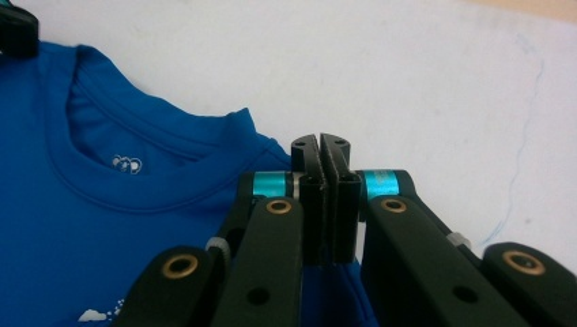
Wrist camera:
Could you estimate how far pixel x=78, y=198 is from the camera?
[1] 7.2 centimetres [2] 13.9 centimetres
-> [2]
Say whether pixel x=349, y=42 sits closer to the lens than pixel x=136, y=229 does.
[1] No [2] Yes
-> [1]
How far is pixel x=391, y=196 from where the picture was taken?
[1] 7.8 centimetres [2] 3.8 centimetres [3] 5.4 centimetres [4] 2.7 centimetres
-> [1]
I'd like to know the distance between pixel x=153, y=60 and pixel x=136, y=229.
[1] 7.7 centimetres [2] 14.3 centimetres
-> [2]
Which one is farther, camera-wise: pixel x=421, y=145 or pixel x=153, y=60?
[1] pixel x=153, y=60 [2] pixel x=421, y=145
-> [1]
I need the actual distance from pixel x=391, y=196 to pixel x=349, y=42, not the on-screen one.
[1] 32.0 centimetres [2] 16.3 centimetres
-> [2]
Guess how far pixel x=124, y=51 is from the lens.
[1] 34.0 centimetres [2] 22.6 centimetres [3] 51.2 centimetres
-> [2]
